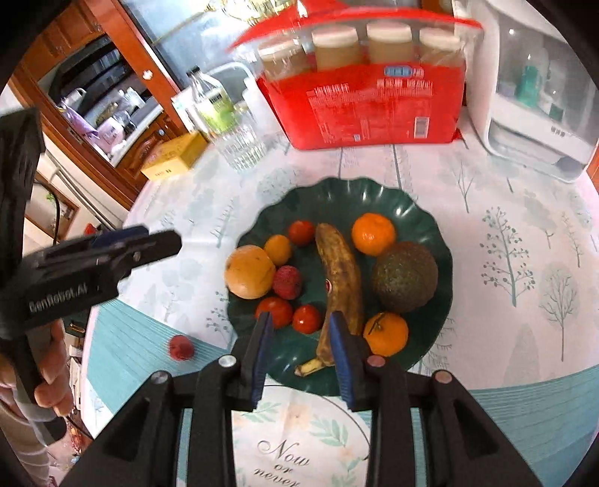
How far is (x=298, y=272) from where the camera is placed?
23.0 centimetres

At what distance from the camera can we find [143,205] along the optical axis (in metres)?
0.470

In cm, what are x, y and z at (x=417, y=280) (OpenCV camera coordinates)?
(9.1, 1.7, 16.1)

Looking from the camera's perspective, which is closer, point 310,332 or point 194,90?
point 310,332

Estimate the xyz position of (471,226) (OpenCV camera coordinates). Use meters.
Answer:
(0.206, -0.038, 0.217)

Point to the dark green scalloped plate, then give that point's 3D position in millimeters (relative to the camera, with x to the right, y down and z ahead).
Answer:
(411, 220), at (121, -41, 224)

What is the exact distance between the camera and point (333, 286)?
0.201m

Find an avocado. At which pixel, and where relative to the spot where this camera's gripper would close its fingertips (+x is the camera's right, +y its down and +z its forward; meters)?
(406, 277), offset (0.081, -0.021, 0.034)

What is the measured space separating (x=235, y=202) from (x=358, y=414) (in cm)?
33.5

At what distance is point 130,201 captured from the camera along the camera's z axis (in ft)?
3.298

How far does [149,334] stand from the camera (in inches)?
11.42

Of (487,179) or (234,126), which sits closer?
(487,179)

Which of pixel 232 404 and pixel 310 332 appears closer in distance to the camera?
pixel 232 404

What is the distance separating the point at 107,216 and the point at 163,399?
5.427 ft

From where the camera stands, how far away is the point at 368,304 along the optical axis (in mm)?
208

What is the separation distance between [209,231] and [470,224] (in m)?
0.368

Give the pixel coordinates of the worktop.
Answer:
(524, 262)

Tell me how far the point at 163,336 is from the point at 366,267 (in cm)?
29.5

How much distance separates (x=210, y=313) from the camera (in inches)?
10.75

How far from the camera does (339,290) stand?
196 millimetres

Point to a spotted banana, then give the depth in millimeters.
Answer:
(343, 277), 200 millimeters
